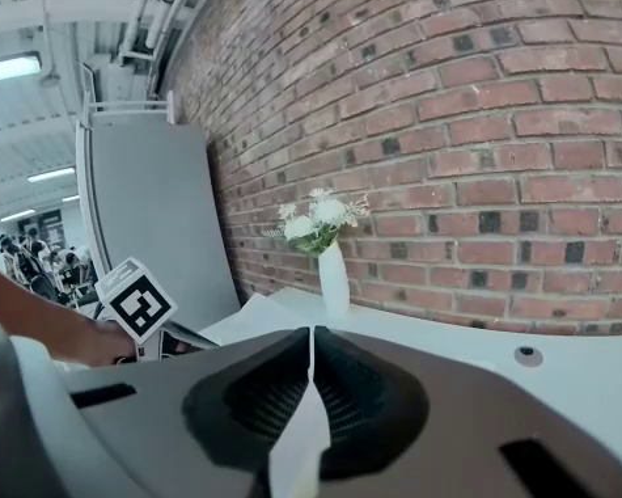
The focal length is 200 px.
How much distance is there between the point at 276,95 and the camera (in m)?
0.516

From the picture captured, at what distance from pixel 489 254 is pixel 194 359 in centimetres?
46.1

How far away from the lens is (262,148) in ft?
2.074

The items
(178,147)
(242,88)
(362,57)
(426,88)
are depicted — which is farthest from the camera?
(178,147)

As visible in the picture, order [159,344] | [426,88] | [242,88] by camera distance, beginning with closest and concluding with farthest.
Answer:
[159,344]
[426,88]
[242,88]

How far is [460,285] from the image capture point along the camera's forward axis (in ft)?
1.186

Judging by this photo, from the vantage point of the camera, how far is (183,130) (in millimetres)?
691

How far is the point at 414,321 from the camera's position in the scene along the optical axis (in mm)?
432

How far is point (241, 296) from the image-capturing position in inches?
43.11

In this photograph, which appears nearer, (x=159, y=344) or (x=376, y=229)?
(x=159, y=344)

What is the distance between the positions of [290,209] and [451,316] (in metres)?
0.450

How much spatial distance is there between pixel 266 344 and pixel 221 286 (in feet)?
2.999

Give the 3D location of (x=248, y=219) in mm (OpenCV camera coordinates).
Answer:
(-270, -124, 819)

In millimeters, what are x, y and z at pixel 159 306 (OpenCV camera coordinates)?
(-172, 68, 192)

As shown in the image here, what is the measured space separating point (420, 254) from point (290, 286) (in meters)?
0.493

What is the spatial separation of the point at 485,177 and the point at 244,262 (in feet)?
3.138

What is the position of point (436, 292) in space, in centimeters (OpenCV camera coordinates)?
(28.3, 10.4, 40.2)

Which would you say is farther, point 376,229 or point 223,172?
point 223,172

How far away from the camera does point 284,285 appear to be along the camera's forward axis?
2.538 feet

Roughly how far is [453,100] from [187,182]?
935 mm

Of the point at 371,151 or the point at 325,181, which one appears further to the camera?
the point at 325,181

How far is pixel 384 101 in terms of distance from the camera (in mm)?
342

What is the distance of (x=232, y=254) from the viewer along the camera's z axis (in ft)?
3.340
